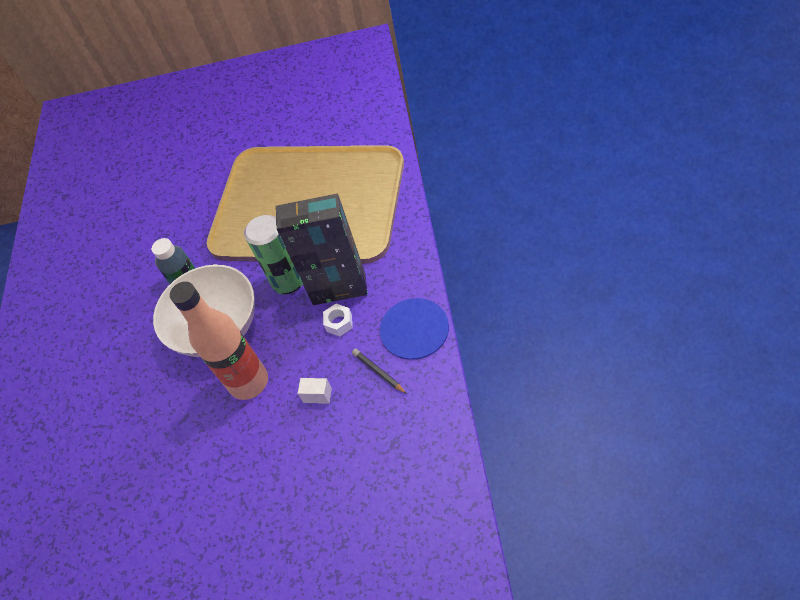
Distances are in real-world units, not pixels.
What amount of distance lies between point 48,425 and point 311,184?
548 mm

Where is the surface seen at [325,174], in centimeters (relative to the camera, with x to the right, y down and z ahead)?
(-12.7, -21.3, 121.0)

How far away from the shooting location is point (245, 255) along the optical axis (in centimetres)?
112.8

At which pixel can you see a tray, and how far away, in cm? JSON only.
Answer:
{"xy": [305, 178], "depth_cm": 121.2}

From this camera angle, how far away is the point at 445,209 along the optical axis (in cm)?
192.5

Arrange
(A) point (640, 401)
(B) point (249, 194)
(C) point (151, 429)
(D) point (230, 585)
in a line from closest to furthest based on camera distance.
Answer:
(D) point (230, 585), (C) point (151, 429), (B) point (249, 194), (A) point (640, 401)

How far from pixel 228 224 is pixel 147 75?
0.467 m

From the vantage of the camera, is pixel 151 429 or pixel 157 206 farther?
pixel 157 206

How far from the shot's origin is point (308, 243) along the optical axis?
0.948m

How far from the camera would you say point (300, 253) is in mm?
964

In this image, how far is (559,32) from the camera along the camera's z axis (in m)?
2.242

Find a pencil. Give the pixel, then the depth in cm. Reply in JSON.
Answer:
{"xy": [378, 370], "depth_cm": 98.3}

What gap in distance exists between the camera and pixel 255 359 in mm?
968

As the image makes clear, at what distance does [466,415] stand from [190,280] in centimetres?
46.3

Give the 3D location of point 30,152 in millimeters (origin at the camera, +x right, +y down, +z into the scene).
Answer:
(-1009, -403, 1946)

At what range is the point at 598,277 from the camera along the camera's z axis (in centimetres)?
173.5

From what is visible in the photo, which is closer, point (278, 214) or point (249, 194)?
point (278, 214)

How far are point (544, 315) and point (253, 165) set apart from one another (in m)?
0.801

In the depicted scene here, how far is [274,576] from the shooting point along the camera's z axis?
0.863m
